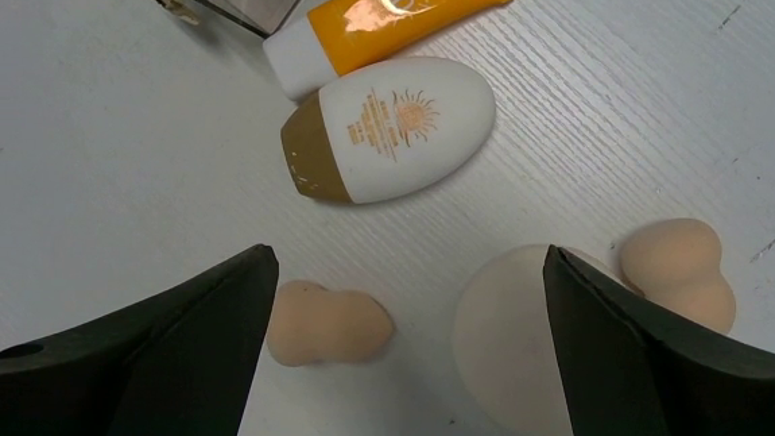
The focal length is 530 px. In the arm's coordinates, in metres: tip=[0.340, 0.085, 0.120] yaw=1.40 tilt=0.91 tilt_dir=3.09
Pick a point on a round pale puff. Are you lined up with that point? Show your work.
Round pale puff: pixel (502, 334)
Going straight down, the gripper lands at: (453, 239)
Offset right in the picture ≈ 0.024 m
Offset up in the picture ≈ -0.045 m
Picture right, in the arm's axes = (cos(yaw), sin(yaw)) = (cos(1.40), sin(1.40)) = (0.170, 0.985)
Picture up, in the arm's axes = (-sin(yaw), cos(yaw)) = (-0.985, 0.170)
Move = offset right * picture right + offset up * picture up = 0.024 * (0.170, 0.985) + (-0.045) * (-0.985, 0.170) = (0.048, 0.016) m
Goal = tip + move = (0.340, 0.085) + (0.048, 0.016) = (0.388, 0.101) m
Length of the move = sqrt(0.048^2 + 0.016^2) = 0.051 m
Lined up (within 0.02 m)? 0.051 >= 0.02, so no
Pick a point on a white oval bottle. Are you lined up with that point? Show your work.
White oval bottle: pixel (382, 132)
Going straight down, the gripper lands at: (453, 239)
Offset right in the picture ≈ -0.029 m
Offset up in the picture ≈ 0.049 m
Picture right, in the arm's axes = (cos(yaw), sin(yaw)) = (cos(1.40), sin(1.40)) = (0.170, 0.985)
Picture up, in the arm's axes = (-sin(yaw), cos(yaw)) = (-0.985, 0.170)
Move = offset right * picture right + offset up * picture up = -0.029 * (0.170, 0.985) + 0.049 * (-0.985, 0.170) = (-0.053, -0.020) m
Goal = tip + move = (0.340, 0.085) + (-0.053, -0.020) = (0.287, 0.065) m
Length of the move = sqrt((-0.053)^2 + (-0.020)^2) = 0.057 m
Lined up (within 0.02 m)? 0.057 >= 0.02, so no
